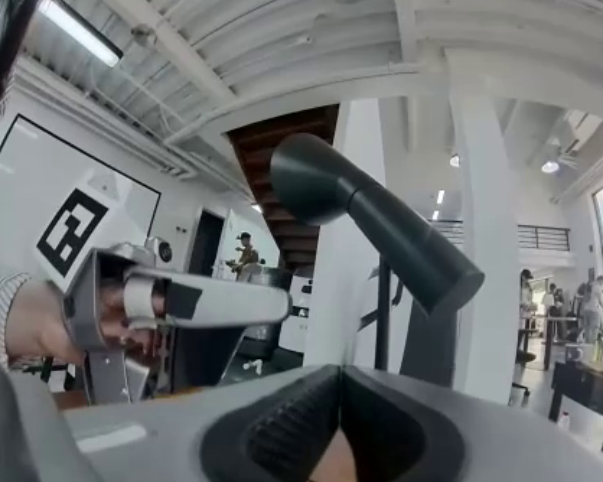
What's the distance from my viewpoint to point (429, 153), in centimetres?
627.1
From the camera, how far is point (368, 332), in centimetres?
134.5
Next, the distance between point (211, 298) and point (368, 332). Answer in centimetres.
143.7
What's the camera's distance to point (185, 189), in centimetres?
352.7
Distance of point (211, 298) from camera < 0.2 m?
Yes
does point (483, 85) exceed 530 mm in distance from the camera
Yes
